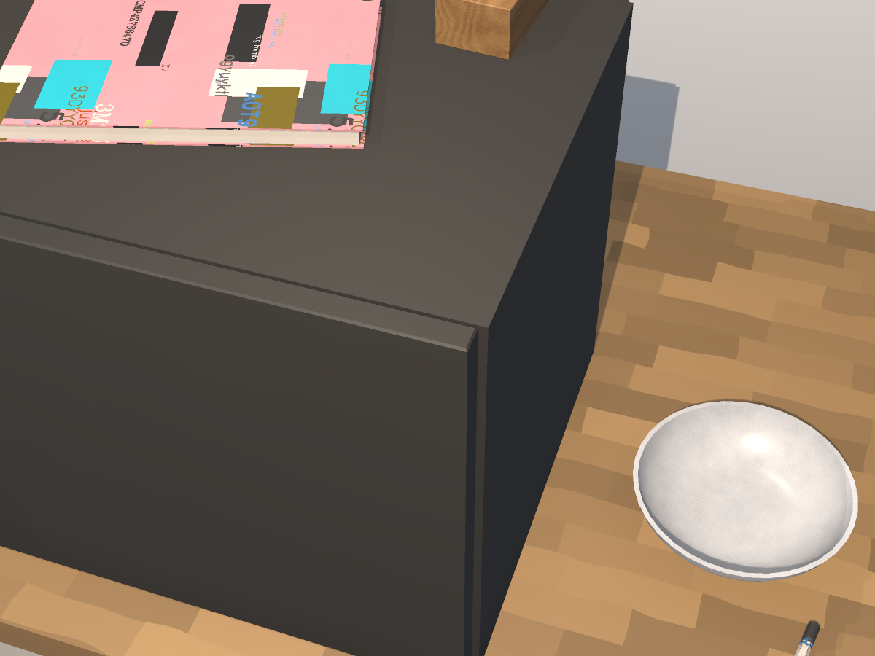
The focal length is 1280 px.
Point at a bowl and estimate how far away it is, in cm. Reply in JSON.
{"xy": [744, 490], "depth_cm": 80.1}
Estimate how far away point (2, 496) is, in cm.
73.3
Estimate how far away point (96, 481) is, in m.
0.69
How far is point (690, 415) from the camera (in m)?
0.81
